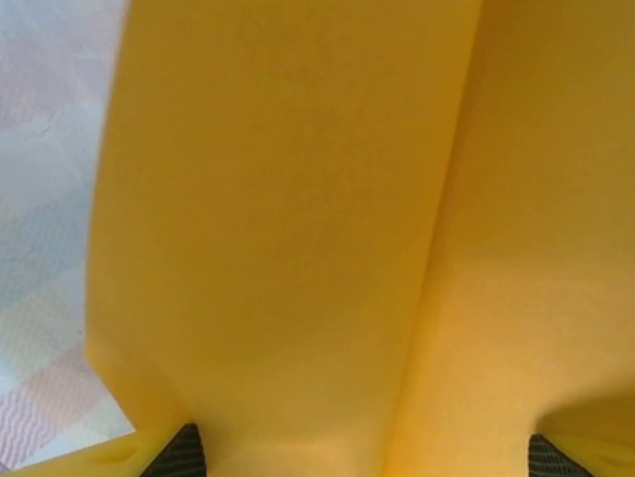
which farther the spot at [295, 447] vs the spot at [345, 76] ... the spot at [295, 447]
depth reading for the spot at [452, 172] ... 72 millimetres
distance between the spot at [452, 172] and the spot at [285, 160] ... 22 millimetres
